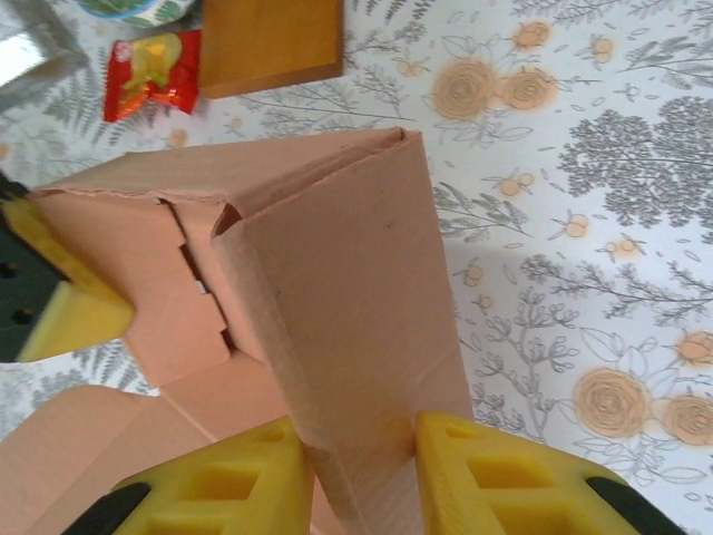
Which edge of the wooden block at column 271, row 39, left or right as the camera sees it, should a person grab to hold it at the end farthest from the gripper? Left
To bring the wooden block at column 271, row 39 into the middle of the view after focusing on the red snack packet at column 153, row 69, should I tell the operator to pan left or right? Right
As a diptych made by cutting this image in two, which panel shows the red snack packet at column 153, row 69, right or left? Left
